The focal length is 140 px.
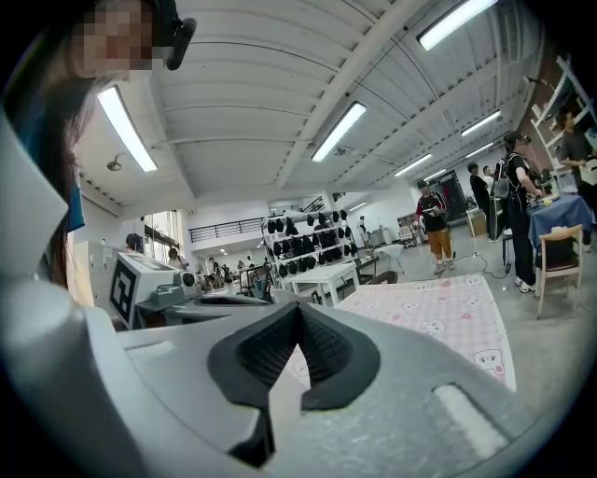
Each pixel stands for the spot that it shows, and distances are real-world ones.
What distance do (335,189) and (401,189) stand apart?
259.0cm

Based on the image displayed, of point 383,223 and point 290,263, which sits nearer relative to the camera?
point 290,263

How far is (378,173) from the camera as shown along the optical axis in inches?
153.09

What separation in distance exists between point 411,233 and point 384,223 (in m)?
1.166

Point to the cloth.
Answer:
(438, 313)

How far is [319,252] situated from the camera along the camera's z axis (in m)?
2.839

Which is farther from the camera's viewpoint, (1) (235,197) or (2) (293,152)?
(1) (235,197)

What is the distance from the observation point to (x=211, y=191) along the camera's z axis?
266.8cm

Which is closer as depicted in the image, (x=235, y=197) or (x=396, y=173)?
(x=235, y=197)

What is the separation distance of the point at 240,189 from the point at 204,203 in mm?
832

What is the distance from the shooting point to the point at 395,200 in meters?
4.360

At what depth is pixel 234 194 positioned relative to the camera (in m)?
2.932

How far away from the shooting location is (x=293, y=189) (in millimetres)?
3488

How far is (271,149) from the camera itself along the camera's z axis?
216.8 centimetres

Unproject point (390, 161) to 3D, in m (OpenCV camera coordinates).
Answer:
(2.471, -1.925, 3.190)

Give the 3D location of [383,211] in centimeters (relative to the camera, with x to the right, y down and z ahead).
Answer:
(299.8, -77.2, 452.0)

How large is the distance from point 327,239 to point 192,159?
9.500 feet

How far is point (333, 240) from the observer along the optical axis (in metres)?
3.096
